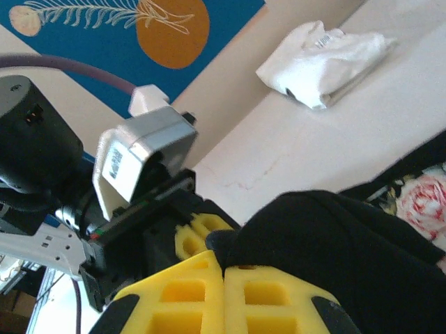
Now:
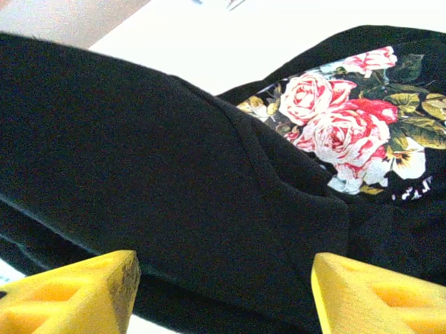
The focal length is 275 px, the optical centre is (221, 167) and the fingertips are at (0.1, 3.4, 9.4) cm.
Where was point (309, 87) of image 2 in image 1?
[432, 192]
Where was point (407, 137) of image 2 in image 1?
out of view
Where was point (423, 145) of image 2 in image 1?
out of view
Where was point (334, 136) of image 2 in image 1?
out of view
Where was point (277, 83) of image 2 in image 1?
[389, 186]
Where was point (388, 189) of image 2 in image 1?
out of view
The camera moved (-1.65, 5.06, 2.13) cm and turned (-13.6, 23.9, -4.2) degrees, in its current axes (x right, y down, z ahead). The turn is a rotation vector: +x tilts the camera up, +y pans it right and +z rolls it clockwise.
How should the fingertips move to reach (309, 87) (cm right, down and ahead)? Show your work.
In image 1: (432, 192)
Lens distortion: small
Corrected for the turn = (432, 192) rotated by (13.6, -23.9, 4.2) degrees = (288, 136)
Disparity in y = 136 − 87 = 49 px
Pixels from centre = 136 − 167 = -31 px
Depth = (focal length × move down − pixels from centre × move ahead) ÷ disparity = (275 × 5.06 − (-31) × 2.13) ÷ 49 = (1391.5 − (-66.03)) ÷ 49 = 1457.53 ÷ 49 = 29.7 cm
Right of the camera = (x − centre x) × depth ÷ focal length = (309 − 221) × 29.7 ÷ 275 = 9.5 cm
Down from the camera = (y − centre y) × depth ÷ focal length = (87 − 167) × 29.7 ÷ 275 = -8.6 cm
From the fingertips = (right, down, depth) − fingertips = (9.5, -8.6, 29.7) − (0.1, 3.4, 9.4) = (9.4, -12.0, 20.3) cm
Between the fingers? no
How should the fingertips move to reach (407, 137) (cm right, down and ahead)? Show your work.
In image 1: out of view, so can't triangulate
Depth ≈ 23.3 cm
Right of the camera ≈ 16.0 cm
Down from the camera ≈ -2.6 cm
From the fingertips = (right, down, depth) − fingertips = (16.0, -2.6, 23.3) − (0.1, 3.4, 9.4) = (15.9, -6.0, 13.9) cm
Between the fingers? no
